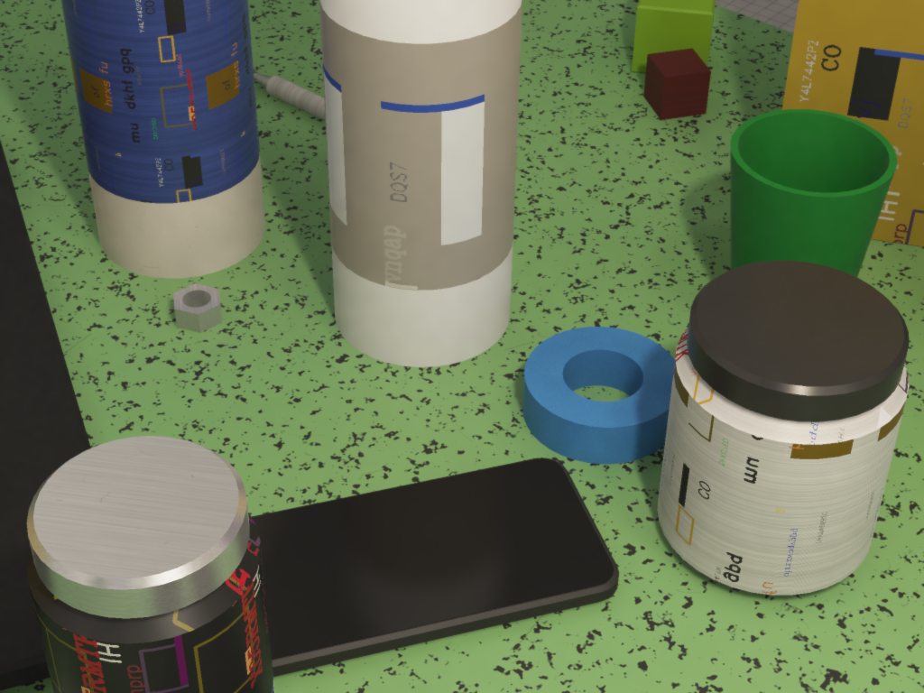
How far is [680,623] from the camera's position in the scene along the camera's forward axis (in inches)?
22.21

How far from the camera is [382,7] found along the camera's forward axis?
0.571 metres

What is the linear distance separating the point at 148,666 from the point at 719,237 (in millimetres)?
398

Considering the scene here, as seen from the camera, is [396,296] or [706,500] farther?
[396,296]

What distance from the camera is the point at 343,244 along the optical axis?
653 millimetres

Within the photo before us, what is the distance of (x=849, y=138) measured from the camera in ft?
2.179

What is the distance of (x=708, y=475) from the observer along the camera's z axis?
0.548m

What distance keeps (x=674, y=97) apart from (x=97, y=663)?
0.487 meters

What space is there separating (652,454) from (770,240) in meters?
0.097

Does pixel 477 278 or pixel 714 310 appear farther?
pixel 477 278

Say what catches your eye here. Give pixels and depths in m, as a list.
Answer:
- nut (198, 308): 0.685 m

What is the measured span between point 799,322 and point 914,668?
125 mm

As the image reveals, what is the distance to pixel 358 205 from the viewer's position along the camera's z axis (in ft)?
2.072

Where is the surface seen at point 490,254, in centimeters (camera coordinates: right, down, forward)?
(1.1, -3.7, 65.0)

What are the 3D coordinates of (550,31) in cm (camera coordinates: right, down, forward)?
(5.0, -17.6, 90.2)

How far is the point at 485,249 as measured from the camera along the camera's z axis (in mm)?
647

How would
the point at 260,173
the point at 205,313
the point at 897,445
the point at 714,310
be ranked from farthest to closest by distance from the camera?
the point at 260,173 > the point at 205,313 > the point at 897,445 > the point at 714,310

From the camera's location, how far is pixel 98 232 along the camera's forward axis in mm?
732
